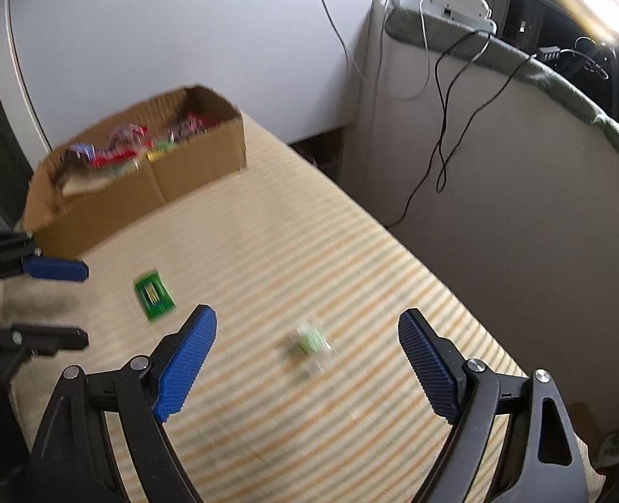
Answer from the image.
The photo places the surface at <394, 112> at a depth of 48 centimeters.
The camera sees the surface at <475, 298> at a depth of 51 centimeters.
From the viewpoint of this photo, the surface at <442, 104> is 38 centimeters away.
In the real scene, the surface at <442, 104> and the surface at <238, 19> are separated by 38 centimeters, point to point.
